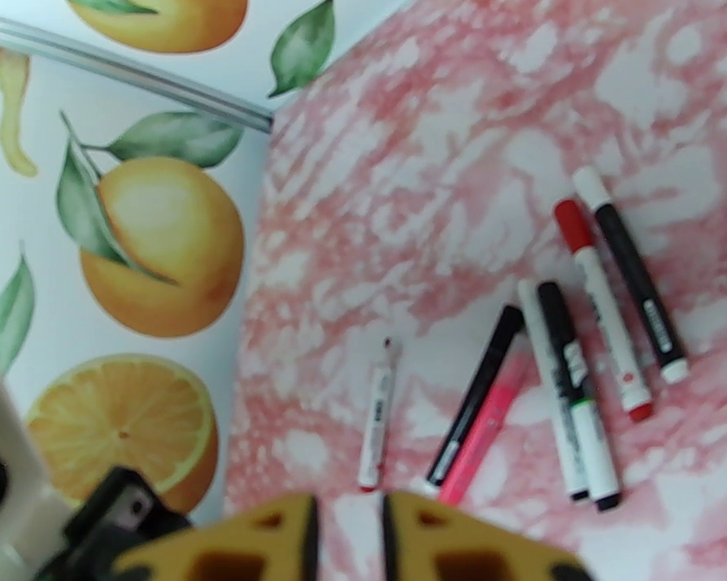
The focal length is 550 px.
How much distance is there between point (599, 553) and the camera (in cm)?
25.7

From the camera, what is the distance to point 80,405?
2.196ft

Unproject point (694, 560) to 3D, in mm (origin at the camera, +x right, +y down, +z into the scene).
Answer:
(168, 142, 208)

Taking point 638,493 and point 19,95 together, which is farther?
point 19,95

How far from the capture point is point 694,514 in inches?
8.56

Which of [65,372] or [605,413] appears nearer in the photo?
[605,413]

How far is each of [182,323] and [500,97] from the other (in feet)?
1.85

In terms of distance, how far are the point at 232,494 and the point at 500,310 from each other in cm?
46.7

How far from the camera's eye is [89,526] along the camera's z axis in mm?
143

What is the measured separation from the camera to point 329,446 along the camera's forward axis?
1.643ft

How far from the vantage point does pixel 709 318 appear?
238 millimetres

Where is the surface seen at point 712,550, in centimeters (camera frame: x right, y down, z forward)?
(17.5, 13.5, 20.1)

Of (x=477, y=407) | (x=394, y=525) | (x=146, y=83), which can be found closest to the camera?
(x=394, y=525)

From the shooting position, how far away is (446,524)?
77 mm

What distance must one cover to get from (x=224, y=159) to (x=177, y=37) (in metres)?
0.22

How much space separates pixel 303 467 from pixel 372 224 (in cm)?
25.4

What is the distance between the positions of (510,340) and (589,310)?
0.06m

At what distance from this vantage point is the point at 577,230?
30.8 cm

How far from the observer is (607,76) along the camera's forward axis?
0.32 meters

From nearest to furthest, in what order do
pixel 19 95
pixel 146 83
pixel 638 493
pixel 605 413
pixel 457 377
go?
pixel 638 493 → pixel 605 413 → pixel 457 377 → pixel 19 95 → pixel 146 83

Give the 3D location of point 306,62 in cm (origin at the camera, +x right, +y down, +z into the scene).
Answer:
(-8.3, -32.9, 73.7)

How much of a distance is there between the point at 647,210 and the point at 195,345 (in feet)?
2.17

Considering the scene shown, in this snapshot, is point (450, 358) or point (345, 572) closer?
point (450, 358)
